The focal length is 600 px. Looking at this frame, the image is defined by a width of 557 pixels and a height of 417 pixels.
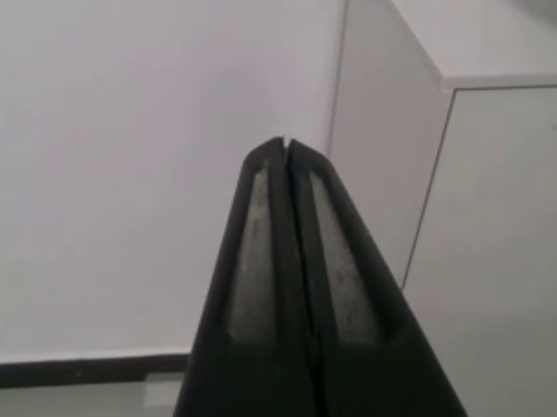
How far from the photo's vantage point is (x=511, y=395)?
0.700m

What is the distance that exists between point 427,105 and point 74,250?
58.1 cm

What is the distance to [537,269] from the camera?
21.08 inches

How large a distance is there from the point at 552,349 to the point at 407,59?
0.361 m

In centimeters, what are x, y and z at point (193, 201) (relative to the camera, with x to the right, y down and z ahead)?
(-11.5, -1.0, 80.2)

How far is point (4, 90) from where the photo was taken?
25.63 inches

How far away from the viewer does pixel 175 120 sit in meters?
0.710

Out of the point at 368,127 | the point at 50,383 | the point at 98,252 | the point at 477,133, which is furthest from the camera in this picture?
the point at 50,383

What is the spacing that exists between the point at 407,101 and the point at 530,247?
0.162m

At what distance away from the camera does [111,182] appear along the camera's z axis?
0.761m

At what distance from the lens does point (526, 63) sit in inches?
15.90

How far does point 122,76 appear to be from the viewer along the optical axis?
2.164 ft

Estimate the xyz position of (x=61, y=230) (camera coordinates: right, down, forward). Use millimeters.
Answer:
(-297, 30, 805)

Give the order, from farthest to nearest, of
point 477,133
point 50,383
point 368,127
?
point 50,383
point 368,127
point 477,133

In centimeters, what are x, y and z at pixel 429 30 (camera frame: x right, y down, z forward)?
(10.9, -13.0, 44.3)

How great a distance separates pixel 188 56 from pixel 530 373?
0.504 m

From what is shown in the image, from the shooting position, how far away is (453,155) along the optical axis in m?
0.424

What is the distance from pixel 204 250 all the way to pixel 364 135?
1.155 ft

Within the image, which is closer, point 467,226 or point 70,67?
point 467,226

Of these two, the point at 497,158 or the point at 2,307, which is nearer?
the point at 497,158

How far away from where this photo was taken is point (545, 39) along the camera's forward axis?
43.4 cm

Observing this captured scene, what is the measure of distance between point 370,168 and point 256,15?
0.680 ft
